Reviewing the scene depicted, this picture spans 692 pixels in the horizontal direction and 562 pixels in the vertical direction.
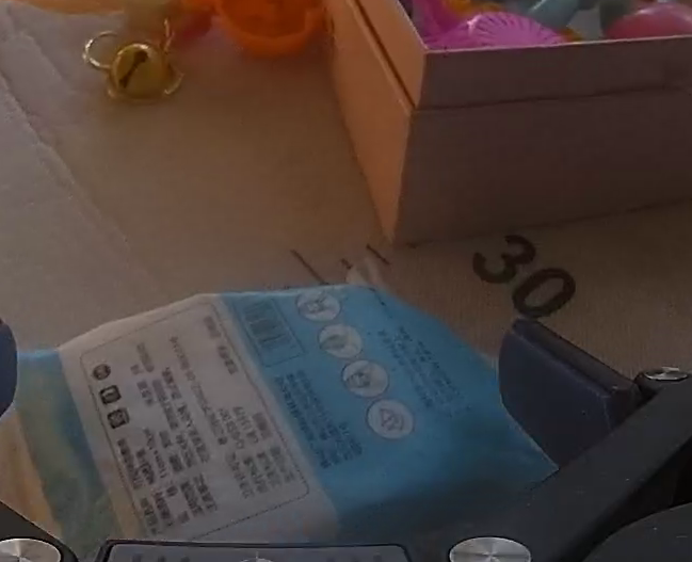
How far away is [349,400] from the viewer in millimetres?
156

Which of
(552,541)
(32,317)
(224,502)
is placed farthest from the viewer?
(32,317)

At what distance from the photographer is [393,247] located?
9.52 inches

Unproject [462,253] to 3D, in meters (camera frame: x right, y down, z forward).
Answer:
(0.035, -0.008, 0.242)

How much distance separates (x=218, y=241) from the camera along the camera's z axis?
0.238 m

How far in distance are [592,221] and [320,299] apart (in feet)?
0.398

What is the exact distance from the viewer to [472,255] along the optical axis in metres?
0.242

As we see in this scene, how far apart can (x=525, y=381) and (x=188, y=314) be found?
0.073 metres

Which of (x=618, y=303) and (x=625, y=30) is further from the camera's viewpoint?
(x=625, y=30)

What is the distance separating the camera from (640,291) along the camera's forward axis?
0.238m

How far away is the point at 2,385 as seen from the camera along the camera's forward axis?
0.124 metres

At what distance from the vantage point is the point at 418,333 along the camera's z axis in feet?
0.576

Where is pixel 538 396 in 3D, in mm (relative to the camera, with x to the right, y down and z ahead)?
(31, 19, 127)

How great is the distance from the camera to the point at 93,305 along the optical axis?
0.218 m

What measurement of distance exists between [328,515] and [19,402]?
0.221 ft

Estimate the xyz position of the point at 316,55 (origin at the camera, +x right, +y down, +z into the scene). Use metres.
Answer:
(-0.011, -0.087, 0.300)

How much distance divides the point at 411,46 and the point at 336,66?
0.252 feet

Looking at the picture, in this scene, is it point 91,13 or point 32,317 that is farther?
point 91,13

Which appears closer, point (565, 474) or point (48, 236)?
point (565, 474)

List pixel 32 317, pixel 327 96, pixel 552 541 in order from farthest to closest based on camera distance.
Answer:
pixel 327 96
pixel 32 317
pixel 552 541

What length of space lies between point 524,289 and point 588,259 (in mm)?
27

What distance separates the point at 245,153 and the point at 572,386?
173 millimetres

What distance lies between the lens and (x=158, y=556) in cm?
6.5
